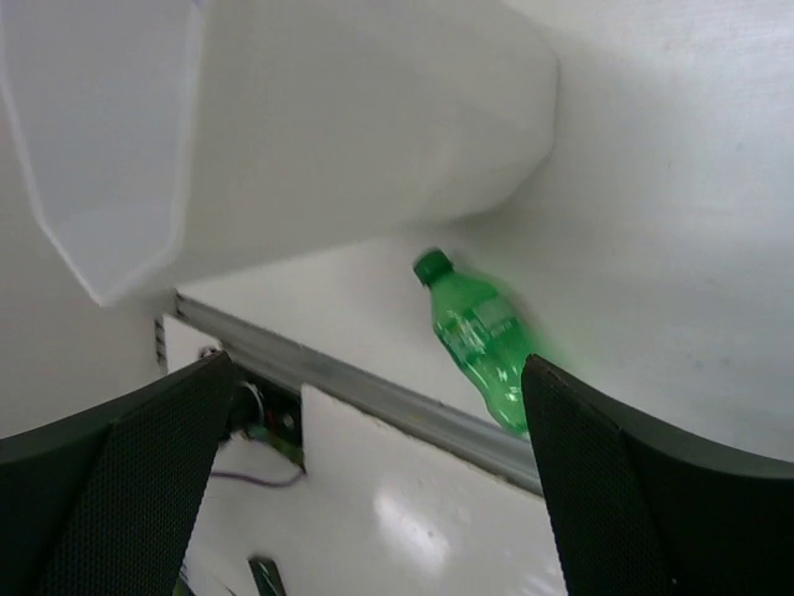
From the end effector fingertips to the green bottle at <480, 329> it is 22.5 cm.
